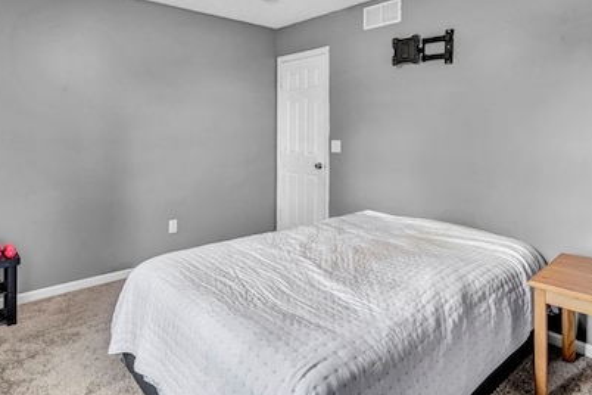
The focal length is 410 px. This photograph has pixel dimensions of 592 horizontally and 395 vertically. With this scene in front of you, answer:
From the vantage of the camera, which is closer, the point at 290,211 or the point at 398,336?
the point at 398,336

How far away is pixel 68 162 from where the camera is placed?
3210 millimetres

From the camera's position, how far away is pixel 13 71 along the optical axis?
2.90 metres

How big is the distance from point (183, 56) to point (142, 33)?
39cm

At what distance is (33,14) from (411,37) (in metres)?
2.77

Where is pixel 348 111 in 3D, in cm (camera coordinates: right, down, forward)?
(48, -78, 356)

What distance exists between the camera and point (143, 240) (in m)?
3.66

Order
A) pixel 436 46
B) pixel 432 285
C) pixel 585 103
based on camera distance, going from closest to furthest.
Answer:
pixel 432 285, pixel 585 103, pixel 436 46

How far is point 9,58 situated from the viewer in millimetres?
2871

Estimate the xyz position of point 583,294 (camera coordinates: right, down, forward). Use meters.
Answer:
(1.24, 0.41, 1.73)

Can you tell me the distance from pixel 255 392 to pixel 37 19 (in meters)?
3.04

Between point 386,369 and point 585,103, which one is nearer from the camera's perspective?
point 386,369

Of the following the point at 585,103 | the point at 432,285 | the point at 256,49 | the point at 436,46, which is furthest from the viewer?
the point at 256,49

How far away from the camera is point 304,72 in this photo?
397 centimetres

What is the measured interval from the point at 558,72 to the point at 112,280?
361cm

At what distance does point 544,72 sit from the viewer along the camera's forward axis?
234 cm

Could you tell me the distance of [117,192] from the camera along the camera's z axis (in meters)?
3.46

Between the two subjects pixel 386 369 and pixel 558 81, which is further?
pixel 558 81

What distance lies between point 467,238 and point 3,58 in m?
3.34

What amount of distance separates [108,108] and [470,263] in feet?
9.57

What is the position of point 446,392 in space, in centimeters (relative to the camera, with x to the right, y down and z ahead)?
(58, 74, 161)

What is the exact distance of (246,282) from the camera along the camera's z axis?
1.89m

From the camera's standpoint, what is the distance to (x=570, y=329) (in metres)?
2.28
